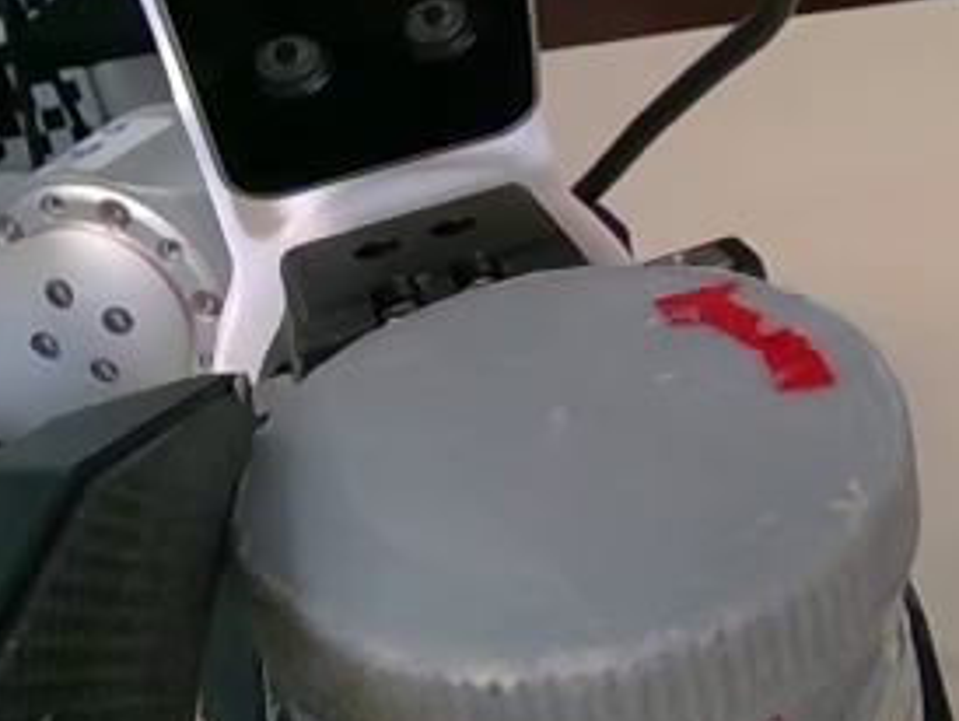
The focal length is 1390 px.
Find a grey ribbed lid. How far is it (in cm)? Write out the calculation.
Position in the image: (554, 540)
Edges: (257, 600), (911, 444)
Size in pixels = sqrt((911 - 257)**2 + (600 - 444)**2) = 672 px
True size ~ 4.4 cm
Depth = focal length * true size / size in pixels = 1390 * 4.4 / 672 = 9.1 cm
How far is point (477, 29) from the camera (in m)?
0.164
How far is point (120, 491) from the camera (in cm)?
7.5
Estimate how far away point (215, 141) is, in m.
0.163
